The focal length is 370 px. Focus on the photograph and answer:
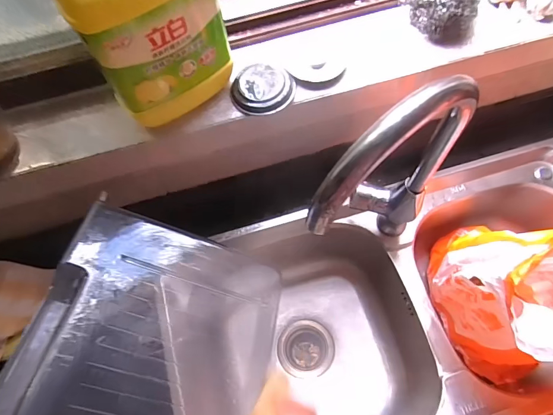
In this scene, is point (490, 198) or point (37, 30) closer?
point (37, 30)

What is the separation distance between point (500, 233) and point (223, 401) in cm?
54.6

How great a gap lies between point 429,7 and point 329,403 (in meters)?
0.666

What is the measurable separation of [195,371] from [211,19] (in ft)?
1.813

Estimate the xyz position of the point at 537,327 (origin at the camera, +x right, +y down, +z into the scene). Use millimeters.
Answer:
(293, 135, 400)

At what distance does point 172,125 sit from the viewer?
48.4cm

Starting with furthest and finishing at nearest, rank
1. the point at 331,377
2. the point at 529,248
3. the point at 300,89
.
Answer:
the point at 331,377 > the point at 300,89 > the point at 529,248

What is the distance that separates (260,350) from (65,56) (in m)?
0.565

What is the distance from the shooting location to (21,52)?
466mm

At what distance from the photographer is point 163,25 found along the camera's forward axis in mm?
370

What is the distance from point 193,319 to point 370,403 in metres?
0.357

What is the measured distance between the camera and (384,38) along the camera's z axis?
53.2 cm

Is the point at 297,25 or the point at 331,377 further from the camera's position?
the point at 331,377

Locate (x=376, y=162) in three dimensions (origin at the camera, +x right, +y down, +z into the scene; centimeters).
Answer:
(7.5, -3.3, 27.5)

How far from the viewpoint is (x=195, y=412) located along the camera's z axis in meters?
0.632

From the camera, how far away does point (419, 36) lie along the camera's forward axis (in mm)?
527

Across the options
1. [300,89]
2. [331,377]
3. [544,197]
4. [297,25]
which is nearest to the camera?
[300,89]

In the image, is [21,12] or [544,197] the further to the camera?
[544,197]

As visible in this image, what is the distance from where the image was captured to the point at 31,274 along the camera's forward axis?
1.948 ft

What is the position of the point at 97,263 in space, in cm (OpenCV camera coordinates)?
(-20.9, 6.7, 43.8)

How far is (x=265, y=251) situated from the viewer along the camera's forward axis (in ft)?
2.150

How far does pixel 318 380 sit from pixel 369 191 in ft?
1.298

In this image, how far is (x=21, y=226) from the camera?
1.904ft
